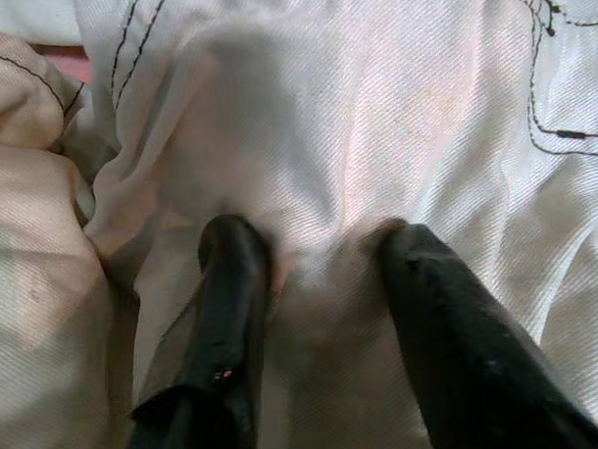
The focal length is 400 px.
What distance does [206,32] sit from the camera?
3.32 inches

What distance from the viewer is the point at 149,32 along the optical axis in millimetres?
90

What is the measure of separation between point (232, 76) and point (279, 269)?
4.3 cm

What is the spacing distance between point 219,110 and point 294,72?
2.3cm

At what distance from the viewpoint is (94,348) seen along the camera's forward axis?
0.10m

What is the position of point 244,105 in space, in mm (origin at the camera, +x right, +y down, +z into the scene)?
(-12, -26, 87)

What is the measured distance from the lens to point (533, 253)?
3.98 inches

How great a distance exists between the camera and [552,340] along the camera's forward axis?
0.09 m

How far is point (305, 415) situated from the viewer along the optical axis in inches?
3.69

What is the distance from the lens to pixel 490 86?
0.320 feet

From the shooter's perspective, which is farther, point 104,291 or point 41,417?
point 104,291

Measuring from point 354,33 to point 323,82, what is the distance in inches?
0.50

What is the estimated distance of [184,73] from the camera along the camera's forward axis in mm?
90

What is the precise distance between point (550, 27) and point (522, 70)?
16 millimetres

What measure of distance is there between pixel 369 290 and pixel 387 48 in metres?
0.06

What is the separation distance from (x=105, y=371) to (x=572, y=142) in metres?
0.14

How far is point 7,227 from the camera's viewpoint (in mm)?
98

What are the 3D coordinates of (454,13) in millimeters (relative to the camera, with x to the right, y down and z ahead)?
(36, -48, 91)

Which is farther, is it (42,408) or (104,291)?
(104,291)

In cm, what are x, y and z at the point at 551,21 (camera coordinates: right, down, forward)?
(6.6, -5.3, 10.4)
